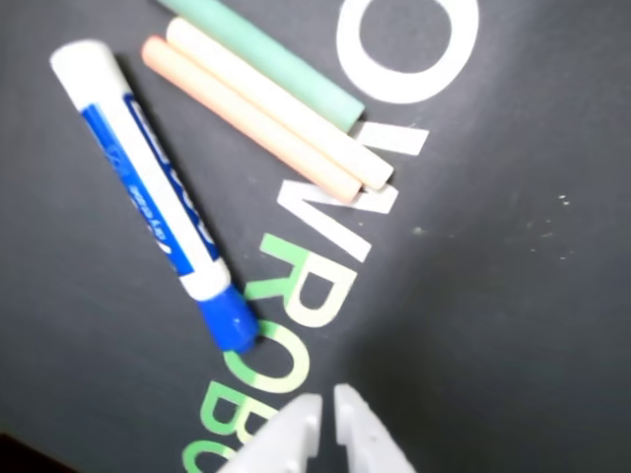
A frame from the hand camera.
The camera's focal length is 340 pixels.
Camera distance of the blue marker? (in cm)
11.6cm

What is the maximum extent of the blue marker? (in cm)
11.8cm

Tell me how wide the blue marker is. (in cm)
1.7cm

